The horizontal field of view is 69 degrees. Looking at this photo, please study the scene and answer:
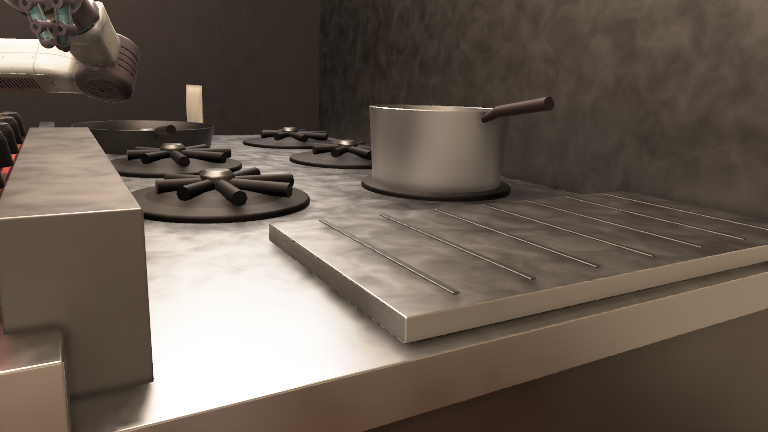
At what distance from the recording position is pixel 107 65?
1.125 metres

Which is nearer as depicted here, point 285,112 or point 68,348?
point 68,348

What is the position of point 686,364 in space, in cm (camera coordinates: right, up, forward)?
(35.5, -17.4, 66.1)

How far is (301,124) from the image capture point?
113.79 inches

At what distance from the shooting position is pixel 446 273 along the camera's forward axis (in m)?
0.545

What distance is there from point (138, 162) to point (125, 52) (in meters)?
0.228

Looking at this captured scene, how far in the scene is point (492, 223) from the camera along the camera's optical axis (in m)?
0.756

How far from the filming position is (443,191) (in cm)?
102.6

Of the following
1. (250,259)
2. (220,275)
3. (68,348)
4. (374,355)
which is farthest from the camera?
(250,259)

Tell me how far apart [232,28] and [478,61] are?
1640 millimetres

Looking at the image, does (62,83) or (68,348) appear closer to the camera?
(68,348)

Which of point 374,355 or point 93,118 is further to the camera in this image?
point 93,118

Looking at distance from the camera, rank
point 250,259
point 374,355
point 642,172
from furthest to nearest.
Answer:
1. point 642,172
2. point 250,259
3. point 374,355

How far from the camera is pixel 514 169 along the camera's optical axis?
1.293 m

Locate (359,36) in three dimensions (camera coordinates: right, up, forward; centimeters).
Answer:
(-8.2, 60.1, 188.5)

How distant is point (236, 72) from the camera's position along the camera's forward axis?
2.674 metres

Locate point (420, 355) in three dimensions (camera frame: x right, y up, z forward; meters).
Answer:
(0.028, -0.107, 0.431)

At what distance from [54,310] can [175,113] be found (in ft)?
7.937

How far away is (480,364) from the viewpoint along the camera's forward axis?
1.513 ft

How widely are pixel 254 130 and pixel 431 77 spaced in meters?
1.451

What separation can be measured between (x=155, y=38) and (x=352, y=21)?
1.058 meters

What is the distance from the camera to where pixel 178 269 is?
1.987ft

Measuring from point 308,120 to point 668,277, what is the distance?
8.094 feet
